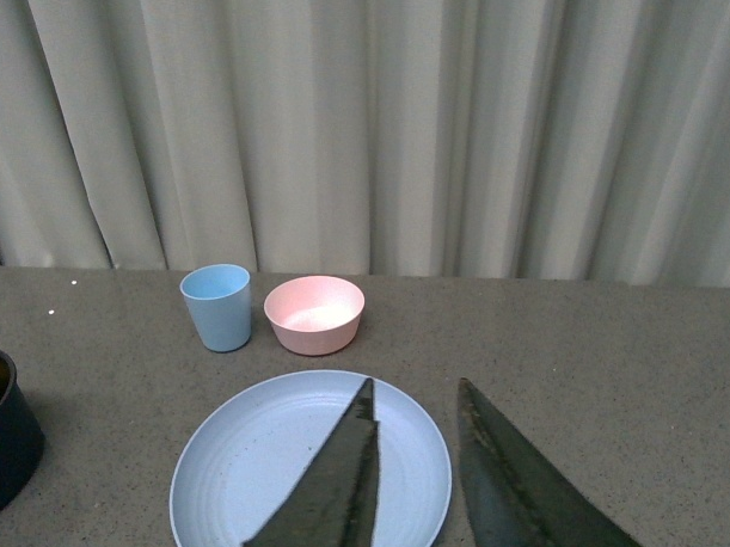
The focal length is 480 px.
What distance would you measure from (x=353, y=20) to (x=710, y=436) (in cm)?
57.1

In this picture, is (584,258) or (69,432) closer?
(69,432)

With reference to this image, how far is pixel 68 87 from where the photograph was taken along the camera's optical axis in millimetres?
573

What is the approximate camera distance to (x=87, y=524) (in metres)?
0.369

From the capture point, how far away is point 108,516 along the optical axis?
0.375m

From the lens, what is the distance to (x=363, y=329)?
1.942 ft

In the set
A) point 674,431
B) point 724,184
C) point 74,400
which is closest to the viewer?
point 674,431

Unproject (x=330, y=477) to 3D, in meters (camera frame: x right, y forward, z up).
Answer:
(-0.005, 0.071, -0.031)

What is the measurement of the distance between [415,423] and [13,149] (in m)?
0.630

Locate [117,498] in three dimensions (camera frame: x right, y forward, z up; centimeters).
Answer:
(-20.5, 38.8, -18.7)

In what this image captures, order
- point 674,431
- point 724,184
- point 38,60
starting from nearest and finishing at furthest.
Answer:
point 674,431, point 38,60, point 724,184

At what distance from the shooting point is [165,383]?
1.667 feet

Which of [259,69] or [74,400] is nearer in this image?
[74,400]

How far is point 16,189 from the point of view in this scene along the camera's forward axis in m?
0.667

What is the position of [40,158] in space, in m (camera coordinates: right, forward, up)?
(-0.437, 0.639, 0.155)

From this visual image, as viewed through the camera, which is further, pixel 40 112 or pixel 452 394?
pixel 40 112

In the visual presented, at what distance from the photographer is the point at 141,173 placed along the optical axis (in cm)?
66.9

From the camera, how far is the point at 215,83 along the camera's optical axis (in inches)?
22.96

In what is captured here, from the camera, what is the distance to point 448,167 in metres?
0.643

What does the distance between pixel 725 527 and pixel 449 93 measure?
51.4 centimetres

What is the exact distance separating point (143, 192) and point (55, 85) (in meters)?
0.163

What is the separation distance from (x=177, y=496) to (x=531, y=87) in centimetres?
57.2

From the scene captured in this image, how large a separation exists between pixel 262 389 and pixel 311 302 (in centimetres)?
18.0
